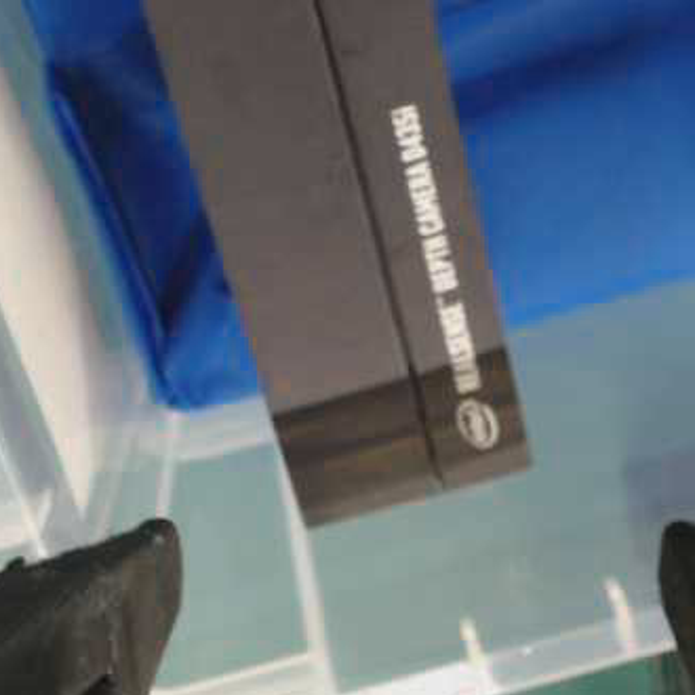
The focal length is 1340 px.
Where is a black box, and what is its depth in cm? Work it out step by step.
Pixel: (295, 93)
Edges: (226, 265), (471, 195)
Size in the image = sqrt((471 - 226)^2 + (265 - 195)^2) = 255 px
Physical size ≈ 5.1 cm
Distance = focal length * physical size / size in the image = 1340 * 5.1 / 255 = 26.8 cm
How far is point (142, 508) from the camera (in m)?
0.320
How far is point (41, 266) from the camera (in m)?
0.280
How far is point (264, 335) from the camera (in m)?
0.276
